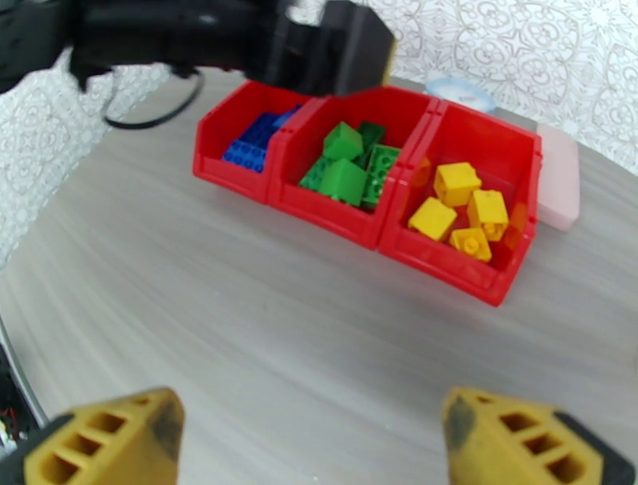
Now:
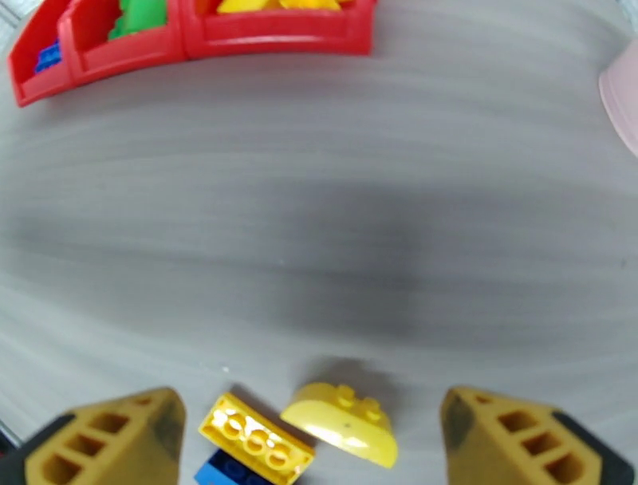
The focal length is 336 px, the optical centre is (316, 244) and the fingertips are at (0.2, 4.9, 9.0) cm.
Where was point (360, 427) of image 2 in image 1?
out of view
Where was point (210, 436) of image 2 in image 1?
out of view
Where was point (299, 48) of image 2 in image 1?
[454, 284]
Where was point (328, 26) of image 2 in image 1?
[479, 277]
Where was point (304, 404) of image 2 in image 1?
out of view
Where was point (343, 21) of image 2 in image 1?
[491, 279]
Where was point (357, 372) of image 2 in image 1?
out of view
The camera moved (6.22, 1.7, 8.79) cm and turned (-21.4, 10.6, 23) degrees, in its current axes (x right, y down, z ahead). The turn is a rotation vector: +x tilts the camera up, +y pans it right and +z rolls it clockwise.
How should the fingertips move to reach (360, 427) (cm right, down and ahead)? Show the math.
In image 1: out of view, so can't triangulate
Depth ≈ 13.9 cm
Right of the camera ≈ 2.0 cm
Down from the camera ≈ 8.6 cm
Offset = (right, down, depth) − fingertips = (2.0, 8.6, 13.9) − (0.2, 4.9, 9.0) = (1.8, 3.7, 4.9) cm
Would closing now pinch that exact spot? no
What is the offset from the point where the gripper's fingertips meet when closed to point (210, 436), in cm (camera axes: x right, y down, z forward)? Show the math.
In image 1: out of view, so can't triangulate
Depth ≈ 16.3 cm
Right of the camera ≈ -6.2 cm
Down from the camera ≈ 11.2 cm
Offset = (right, down, depth) − fingertips = (-6.2, 11.2, 16.3) − (0.2, 4.9, 9.0) = (-6.4, 6.3, 7.3) cm
Would closing now pinch that exact spot? no
